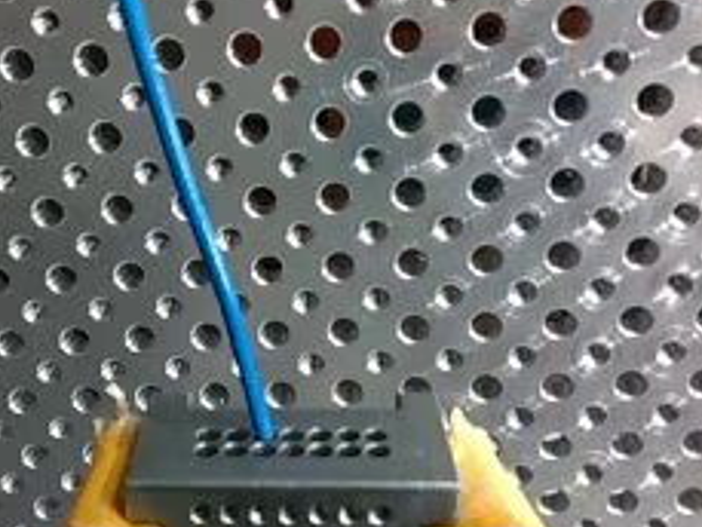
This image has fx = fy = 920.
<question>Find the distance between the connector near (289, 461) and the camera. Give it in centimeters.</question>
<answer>11.5</answer>
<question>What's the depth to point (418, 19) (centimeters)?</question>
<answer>23.4</answer>
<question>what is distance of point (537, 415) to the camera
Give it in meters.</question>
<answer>0.275</answer>
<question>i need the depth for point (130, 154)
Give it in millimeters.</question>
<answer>248</answer>
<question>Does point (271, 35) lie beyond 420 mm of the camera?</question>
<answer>no</answer>
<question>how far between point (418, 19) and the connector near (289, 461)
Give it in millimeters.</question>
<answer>148</answer>
